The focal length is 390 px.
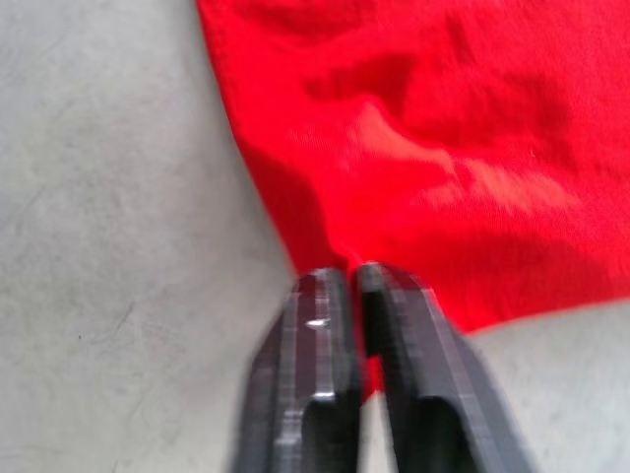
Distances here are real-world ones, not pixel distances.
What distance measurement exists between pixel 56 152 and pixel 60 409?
0.082 metres

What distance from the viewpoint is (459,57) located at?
0.417 feet

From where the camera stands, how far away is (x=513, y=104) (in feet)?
0.414

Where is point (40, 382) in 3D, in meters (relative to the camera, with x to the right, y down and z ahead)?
(-0.088, 0.048, 0.122)

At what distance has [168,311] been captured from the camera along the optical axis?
0.121m

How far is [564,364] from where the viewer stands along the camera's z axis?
119mm

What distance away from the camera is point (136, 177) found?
0.121 m

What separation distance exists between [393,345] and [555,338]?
83 mm

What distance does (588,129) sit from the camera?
0.412ft

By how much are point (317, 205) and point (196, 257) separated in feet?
0.138

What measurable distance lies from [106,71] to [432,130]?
10.6cm

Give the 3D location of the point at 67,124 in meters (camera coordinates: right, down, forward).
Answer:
(-0.079, -0.035, 0.121)

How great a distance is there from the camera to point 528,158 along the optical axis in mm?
125

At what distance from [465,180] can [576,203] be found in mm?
37

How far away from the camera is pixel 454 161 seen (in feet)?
0.401

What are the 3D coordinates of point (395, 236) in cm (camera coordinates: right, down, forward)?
(2.3, 0.1, 11.3)

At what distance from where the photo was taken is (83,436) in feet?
0.398

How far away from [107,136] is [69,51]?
0.030m
